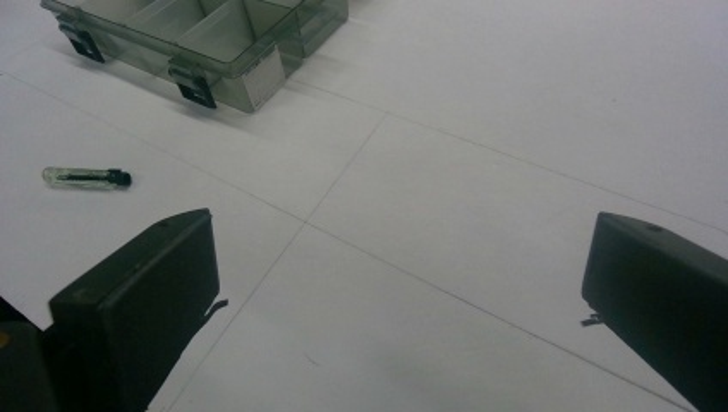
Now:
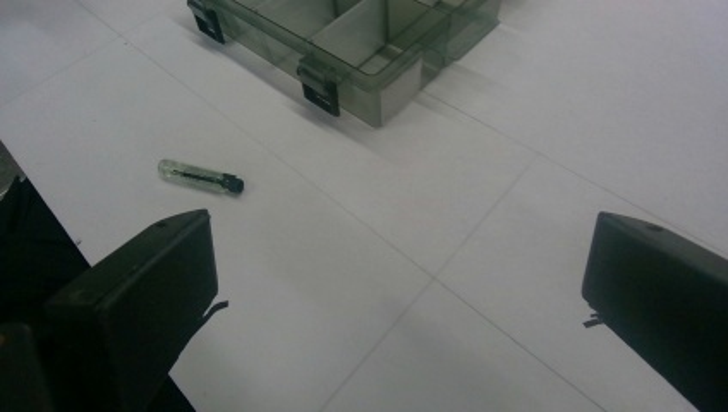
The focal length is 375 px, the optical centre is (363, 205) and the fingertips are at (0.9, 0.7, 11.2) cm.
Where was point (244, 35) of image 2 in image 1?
[124, 53]
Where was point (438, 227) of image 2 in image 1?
[307, 182]
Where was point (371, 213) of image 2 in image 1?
[249, 182]
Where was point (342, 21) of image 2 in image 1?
[205, 24]
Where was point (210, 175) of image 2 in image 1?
[95, 173]
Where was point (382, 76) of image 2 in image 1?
[239, 63]
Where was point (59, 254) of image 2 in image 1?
out of view
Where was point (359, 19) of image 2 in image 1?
[223, 22]
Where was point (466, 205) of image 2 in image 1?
[329, 161]
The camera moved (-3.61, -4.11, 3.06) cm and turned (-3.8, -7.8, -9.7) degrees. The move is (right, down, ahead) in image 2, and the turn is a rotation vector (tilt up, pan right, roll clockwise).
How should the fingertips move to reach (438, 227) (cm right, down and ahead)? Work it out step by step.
Same point in image 1: (307, 182)
Lens distortion: small
Corrected for the turn = (307, 182) rotated by (3.8, 7.8, 9.7) degrees = (365, 153)
Shift in y = 153 - 227 = -74 px
Pixels from centre = 153 - 205 = -52 px
Depth = (focal length × move down - pixels from centre × move ahead) / shift = (375 × (-4.11) - (-52) × 3.06) / (-74) = (-1541.25 - (-159.12)) / (-74) = -1382.13 / (-74) = 18.7 cm
Right of the camera = (x - centre x) × depth / focal length = (438 - 363) × 18.7 / 375 = 3.7 cm
Down from the camera = (y - centre y) × depth / focal length = (227 - 205) × 18.7 / 375 = 1.1 cm
Offset = (right, down, depth) - fingertips = (3.7, 1.1, 18.7) - (0.9, 0.7, 11.2) = (2.8, 0.4, 7.5) cm
Would closing now pinch that exact spot? no
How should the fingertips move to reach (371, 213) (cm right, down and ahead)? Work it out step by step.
Same point in image 1: (249, 182)
Lens distortion: small
Corrected for the turn = (249, 182) rotated by (3.8, 7.8, 9.7) degrees = (309, 144)
Shift in y = 144 - 213 = -69 px
Pixels from centre = 144 - 205 = -61 px
Depth = (focal length × move down - pixels from centre × move ahead) / shift = (375 × (-4.11) - (-61) × 3.06) / (-69) = (-1541.25 - (-186.66)) / (-69) = -1354.59 / (-69) = 19.6 cm
Right of the camera = (x - centre x) × depth / focal length = (371 - 363) × 19.6 / 375 = 0.4 cm
Down from the camera = (y - centre y) × depth / focal length = (213 - 205) × 19.6 / 375 = 0.4 cm
Offset = (right, down, depth) - fingertips = (0.4, 0.4, 19.6) - (0.9, 0.7, 11.2) = (-0.5, -0.3, 8.4) cm
Would closing now pinch that exact spot? no
